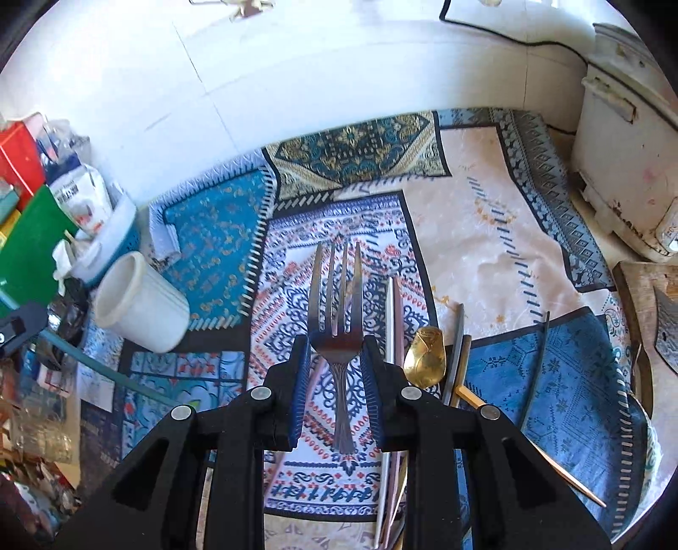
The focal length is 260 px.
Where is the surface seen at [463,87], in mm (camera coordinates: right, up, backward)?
(177, 258, -247)

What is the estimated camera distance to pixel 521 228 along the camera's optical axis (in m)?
0.23

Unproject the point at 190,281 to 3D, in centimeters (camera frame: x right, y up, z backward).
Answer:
(-18.8, -0.3, -31.1)

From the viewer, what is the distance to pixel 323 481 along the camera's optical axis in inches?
6.32

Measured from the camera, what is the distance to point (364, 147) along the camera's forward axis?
0.33 meters

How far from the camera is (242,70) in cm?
23.8

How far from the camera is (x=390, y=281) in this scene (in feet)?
0.76

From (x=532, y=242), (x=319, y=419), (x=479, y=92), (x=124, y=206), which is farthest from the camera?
(x=124, y=206)

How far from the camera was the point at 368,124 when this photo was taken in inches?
11.92

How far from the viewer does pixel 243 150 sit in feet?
1.13

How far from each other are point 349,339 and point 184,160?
403 mm

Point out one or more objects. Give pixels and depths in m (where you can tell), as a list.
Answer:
- cloth [500,212]: 0.246 m
- wooden board [648,296]
- gold spoon [425,358]: 0.187 m
- steel fork [337,345]: 0.122 m

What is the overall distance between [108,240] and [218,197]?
8.10 inches

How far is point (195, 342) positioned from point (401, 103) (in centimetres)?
39.3

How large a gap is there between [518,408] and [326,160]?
374 mm

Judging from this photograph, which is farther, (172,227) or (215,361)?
(172,227)

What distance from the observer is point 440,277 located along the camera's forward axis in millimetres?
227
